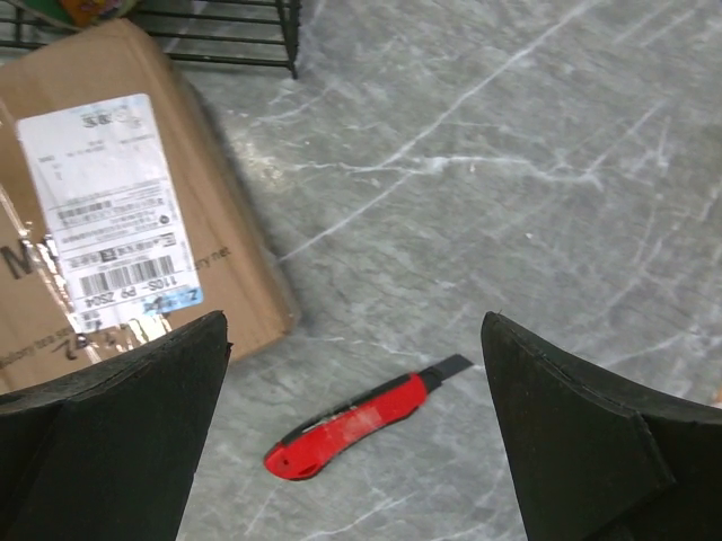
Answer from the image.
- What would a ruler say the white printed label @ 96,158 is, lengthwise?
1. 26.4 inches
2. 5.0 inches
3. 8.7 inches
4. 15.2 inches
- 2. 5.0 inches
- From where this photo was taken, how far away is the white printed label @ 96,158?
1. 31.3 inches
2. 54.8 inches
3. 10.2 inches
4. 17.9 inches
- 3. 10.2 inches
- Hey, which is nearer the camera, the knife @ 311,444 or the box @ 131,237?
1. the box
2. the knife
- 1. the box
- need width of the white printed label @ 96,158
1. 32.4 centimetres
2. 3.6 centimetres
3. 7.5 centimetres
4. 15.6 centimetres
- 3. 7.5 centimetres
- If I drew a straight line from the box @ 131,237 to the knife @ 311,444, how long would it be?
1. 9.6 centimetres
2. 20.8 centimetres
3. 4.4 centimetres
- 2. 20.8 centimetres
